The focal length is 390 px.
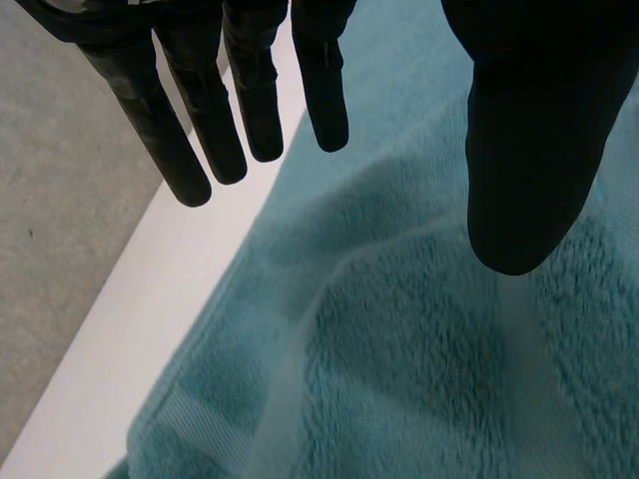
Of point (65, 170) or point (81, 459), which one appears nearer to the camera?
point (81, 459)

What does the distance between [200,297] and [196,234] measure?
0.088 meters

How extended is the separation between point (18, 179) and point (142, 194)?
13.6 centimetres

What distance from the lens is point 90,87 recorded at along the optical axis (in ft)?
1.604

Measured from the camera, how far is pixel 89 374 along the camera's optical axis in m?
0.413

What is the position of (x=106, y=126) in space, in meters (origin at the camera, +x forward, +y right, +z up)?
(0.503, -0.277, 0.151)

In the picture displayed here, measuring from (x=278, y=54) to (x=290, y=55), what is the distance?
0.114 feet

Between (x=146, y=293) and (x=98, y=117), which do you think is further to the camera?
(x=98, y=117)

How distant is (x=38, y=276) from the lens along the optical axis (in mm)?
465

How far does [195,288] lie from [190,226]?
95mm

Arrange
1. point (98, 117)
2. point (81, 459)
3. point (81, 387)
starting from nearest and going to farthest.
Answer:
point (81, 459)
point (81, 387)
point (98, 117)

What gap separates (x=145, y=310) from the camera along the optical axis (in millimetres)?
400

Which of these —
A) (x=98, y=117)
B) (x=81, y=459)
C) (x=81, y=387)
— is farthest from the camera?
(x=98, y=117)

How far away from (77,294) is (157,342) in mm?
211

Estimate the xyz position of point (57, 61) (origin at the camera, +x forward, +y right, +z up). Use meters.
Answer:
(0.465, -0.315, 0.218)

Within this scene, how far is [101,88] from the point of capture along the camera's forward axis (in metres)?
0.497

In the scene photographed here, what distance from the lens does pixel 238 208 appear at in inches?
14.84

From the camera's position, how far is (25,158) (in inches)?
17.72

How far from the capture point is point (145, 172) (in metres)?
0.538

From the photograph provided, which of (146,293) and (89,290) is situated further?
(89,290)

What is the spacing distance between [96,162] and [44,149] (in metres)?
0.056

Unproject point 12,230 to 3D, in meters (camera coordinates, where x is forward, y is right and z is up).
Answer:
(0.446, -0.354, 0.015)

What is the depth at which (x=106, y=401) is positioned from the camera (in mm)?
363
